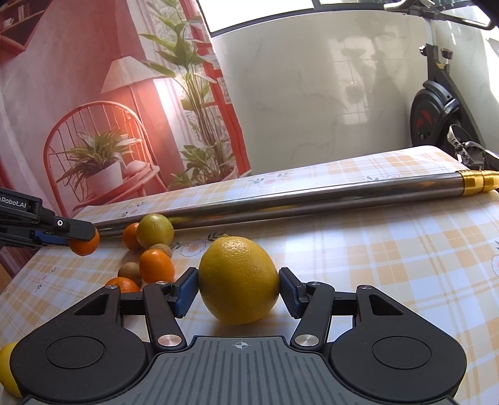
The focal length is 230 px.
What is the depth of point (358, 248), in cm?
18.5
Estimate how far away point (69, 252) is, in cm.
36.6
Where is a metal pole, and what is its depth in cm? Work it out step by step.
Position in the image: (321, 200)
Endpoints: (327, 186), (330, 211)
Size in pixels = √((330 - 327)² + (211 - 186)²) = 25 px
Real size ≈ 2.6 cm
Distance = focal length · real size / size in pixels = 230 · 2.6 / 25 = 23.9 cm
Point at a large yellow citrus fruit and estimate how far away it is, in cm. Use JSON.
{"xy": [155, 228], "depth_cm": 25.7}
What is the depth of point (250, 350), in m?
0.055
